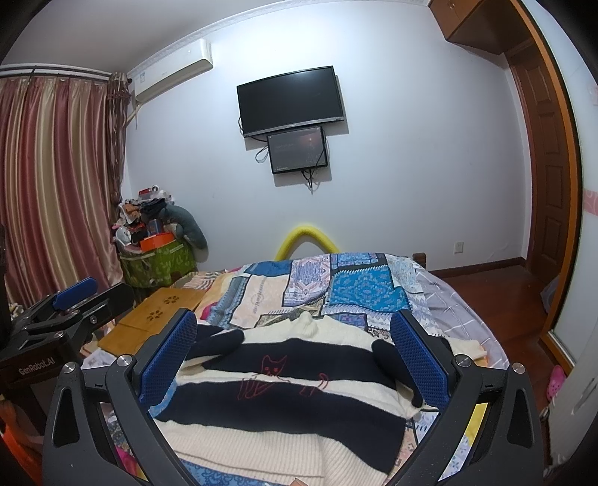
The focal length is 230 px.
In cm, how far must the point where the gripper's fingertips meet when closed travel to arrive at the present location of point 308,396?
21.1

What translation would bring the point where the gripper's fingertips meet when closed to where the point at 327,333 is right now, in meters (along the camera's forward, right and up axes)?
(0.356, 0.078, -0.152)

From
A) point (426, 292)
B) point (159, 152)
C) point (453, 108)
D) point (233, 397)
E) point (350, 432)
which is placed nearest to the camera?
point (350, 432)

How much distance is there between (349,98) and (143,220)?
1.918m

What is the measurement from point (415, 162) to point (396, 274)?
3.665ft

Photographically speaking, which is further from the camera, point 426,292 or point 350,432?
point 426,292

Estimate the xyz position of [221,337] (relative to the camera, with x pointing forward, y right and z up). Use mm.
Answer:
(500, -165, -211)

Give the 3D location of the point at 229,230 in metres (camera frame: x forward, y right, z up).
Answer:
(1.876, -0.517, 0.148)

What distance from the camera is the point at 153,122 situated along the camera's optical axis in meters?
1.689

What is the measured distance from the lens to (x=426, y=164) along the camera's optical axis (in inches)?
56.27

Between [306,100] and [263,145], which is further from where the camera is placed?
[263,145]

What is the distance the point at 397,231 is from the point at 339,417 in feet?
5.322

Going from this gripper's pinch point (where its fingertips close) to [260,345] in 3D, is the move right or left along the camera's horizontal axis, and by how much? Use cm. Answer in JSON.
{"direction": "left", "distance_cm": 7.3}

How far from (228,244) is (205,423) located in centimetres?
174.2

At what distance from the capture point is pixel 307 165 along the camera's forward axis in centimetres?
152.7

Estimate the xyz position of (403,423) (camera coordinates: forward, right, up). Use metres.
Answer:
(0.232, 0.160, -0.253)

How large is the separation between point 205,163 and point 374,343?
1.820 metres

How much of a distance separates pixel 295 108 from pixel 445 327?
1.555 m

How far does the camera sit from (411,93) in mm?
1271

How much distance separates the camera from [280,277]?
0.960m

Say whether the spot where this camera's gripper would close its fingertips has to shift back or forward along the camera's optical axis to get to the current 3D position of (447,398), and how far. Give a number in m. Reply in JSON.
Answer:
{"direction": "back", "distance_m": 0.074}

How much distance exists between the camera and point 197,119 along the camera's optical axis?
1625mm

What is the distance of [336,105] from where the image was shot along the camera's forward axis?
136.1cm

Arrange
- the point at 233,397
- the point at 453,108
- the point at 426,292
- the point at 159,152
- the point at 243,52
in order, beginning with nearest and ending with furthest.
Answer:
1. the point at 233,397
2. the point at 426,292
3. the point at 453,108
4. the point at 243,52
5. the point at 159,152

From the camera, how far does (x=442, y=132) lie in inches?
51.89

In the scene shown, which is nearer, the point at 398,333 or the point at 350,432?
the point at 398,333

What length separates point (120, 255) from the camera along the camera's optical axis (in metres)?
1.643
